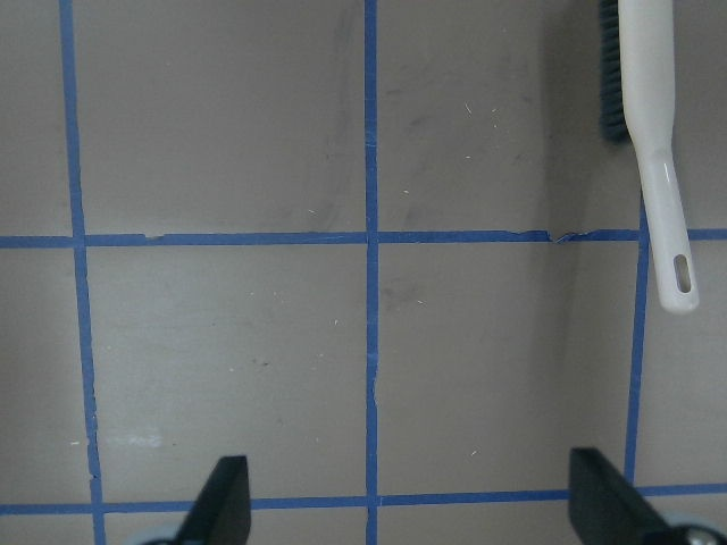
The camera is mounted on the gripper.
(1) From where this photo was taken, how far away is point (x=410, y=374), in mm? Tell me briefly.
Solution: 464 mm or so.
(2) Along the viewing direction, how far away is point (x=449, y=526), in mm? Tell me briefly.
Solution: About 485 mm from the camera.
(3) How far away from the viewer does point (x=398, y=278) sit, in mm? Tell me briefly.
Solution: About 452 mm.
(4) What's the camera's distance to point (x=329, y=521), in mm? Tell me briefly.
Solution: Looks like 479 mm.
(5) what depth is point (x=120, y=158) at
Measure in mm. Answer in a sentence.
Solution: It's roughly 429 mm from the lens.
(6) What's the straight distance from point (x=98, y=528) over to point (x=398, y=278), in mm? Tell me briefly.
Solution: Around 350 mm.
